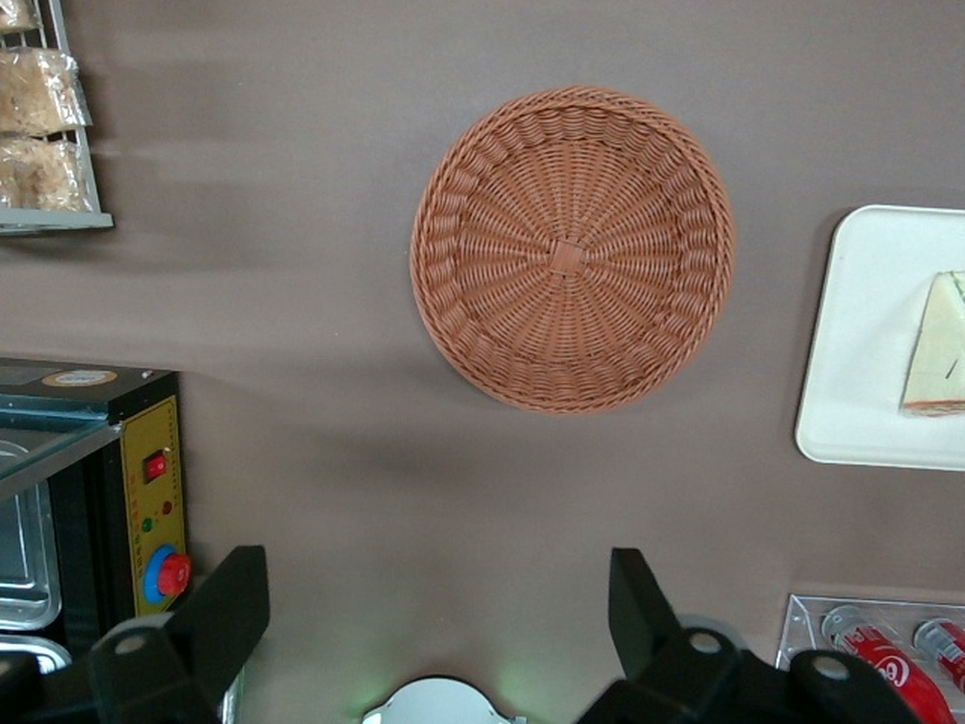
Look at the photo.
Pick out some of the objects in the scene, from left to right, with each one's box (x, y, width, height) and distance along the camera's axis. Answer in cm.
- packaged bread: [0, 48, 89, 88]; 51.7 cm
- packaged bread: [0, 139, 92, 72]; 53.3 cm
- black yellow toaster oven: [0, 359, 191, 302]; 51.4 cm
- round wicker basket: [410, 87, 324, 326]; 57.3 cm
- white rectangular tray: [796, 205, 169, 266]; 57.6 cm
- red soda can: [822, 605, 134, 119]; 64.6 cm

